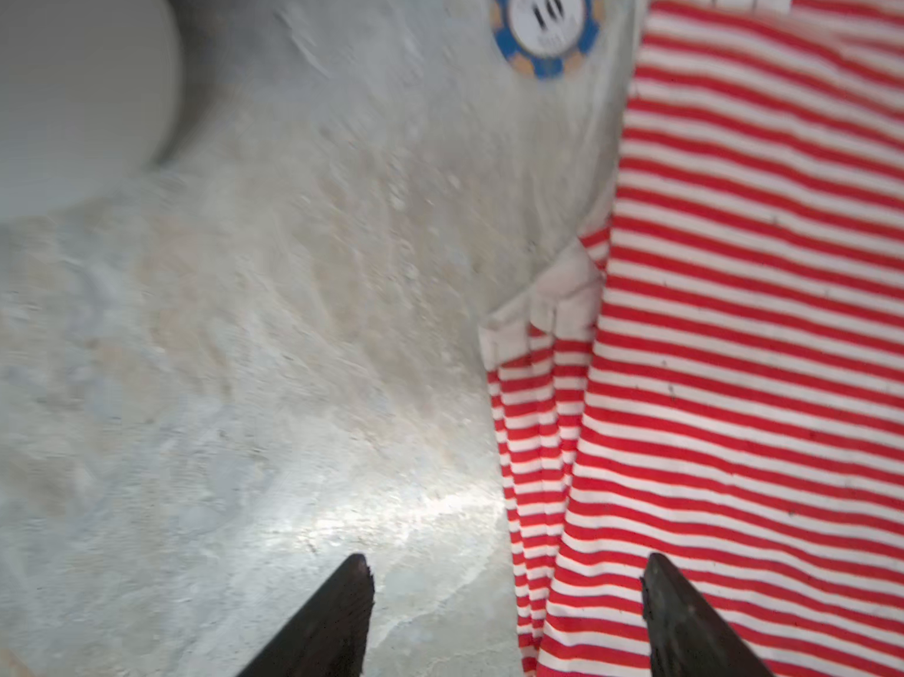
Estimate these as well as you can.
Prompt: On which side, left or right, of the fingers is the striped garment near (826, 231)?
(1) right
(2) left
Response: 1

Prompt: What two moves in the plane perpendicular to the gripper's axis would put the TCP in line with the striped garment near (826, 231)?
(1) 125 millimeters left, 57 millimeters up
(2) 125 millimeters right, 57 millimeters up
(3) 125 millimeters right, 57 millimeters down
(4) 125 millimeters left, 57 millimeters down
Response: 2

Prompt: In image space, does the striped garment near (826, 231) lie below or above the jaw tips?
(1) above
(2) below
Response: 1

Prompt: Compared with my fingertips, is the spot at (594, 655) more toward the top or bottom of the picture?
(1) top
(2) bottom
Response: 2

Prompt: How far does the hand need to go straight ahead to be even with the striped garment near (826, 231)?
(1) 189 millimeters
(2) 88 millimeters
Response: 2

